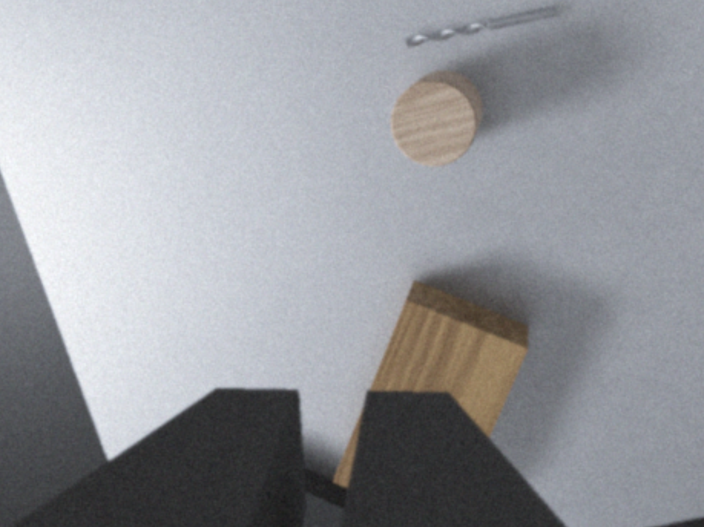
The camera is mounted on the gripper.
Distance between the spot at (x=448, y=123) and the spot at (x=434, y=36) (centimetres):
4.6
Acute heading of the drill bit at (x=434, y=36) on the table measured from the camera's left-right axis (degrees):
13
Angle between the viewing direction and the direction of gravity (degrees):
19
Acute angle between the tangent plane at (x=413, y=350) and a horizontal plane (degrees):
0
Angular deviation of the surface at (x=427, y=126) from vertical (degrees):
90
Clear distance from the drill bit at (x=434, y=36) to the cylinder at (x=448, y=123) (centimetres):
1.0
